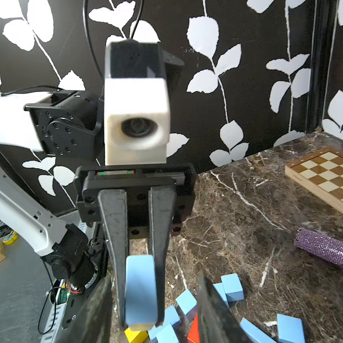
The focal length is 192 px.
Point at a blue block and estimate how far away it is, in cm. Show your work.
Position in the image: (139, 290)
Endpoints: (125, 292), (156, 292)
Size in pixels = 156 - 125 = 31 px
True size ≈ 1.7 cm
Depth = focal length · true size / size in pixels = 192 · 1.7 / 31 = 10.5 cm
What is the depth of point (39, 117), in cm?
20.9
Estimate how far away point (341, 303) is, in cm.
29.2
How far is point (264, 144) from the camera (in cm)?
66.7
